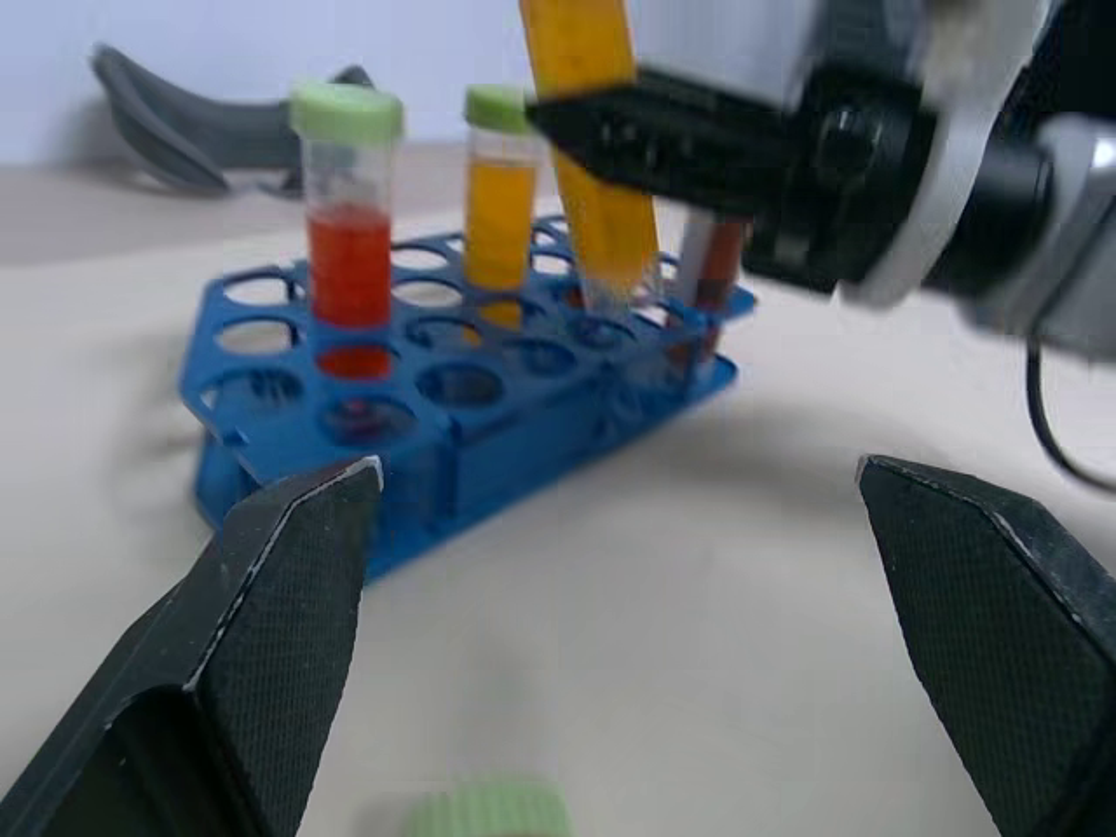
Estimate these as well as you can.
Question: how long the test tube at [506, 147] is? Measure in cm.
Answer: 7.7 centimeters or so.

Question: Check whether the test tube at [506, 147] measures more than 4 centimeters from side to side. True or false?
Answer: False

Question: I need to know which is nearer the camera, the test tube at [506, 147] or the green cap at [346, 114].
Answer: That's the green cap.

